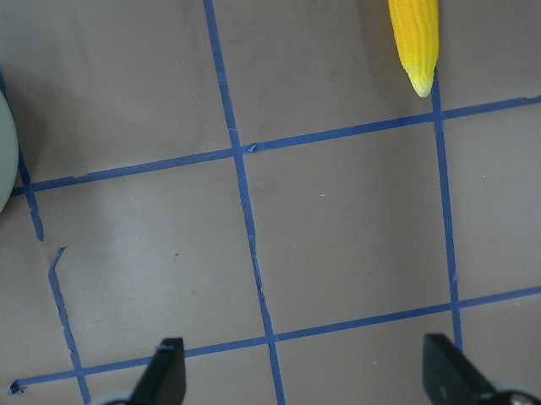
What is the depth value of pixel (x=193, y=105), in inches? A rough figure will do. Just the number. 17
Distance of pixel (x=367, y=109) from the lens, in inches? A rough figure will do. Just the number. 18
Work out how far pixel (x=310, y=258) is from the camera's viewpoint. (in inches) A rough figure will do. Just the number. 19
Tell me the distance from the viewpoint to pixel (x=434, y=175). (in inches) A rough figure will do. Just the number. 18
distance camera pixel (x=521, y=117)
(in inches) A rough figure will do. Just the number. 18
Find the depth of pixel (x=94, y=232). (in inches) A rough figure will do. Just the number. 18
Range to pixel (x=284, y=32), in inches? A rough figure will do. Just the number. 17
